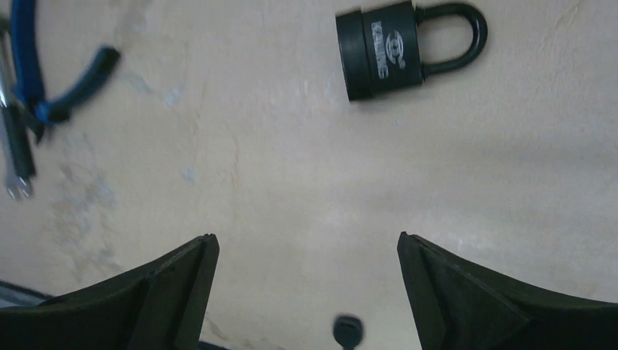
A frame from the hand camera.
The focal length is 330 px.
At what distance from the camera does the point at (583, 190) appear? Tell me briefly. Roughly 20.5 cm.
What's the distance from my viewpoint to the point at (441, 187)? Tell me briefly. The camera is 23.2 cm from the point at (441, 187).
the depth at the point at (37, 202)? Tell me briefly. About 37.5 cm.
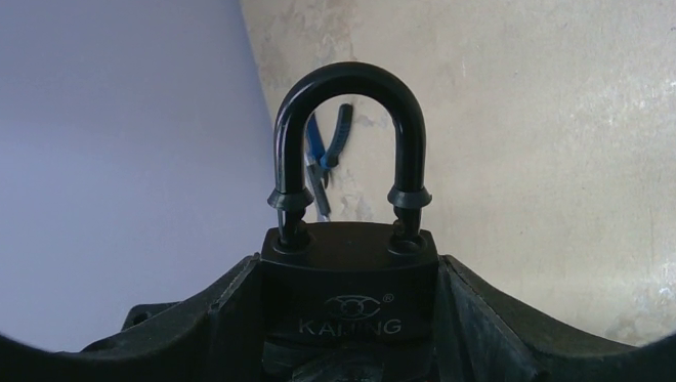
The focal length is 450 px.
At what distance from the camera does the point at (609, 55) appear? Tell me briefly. Roughly 29.3 cm.
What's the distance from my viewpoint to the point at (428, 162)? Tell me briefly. The camera is 47.7 cm from the point at (428, 162).
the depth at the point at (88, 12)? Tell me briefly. About 72.1 cm.
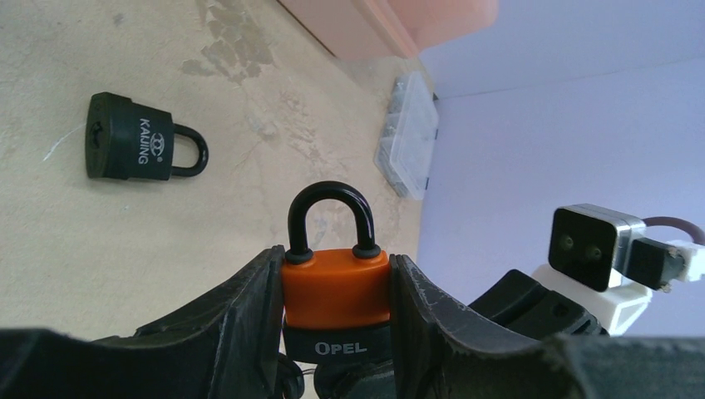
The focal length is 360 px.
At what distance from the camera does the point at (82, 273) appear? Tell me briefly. Roughly 23.8 cm.
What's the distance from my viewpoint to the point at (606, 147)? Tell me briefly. The camera is 67.9 cm from the point at (606, 147).
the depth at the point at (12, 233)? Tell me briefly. About 20.8 cm.
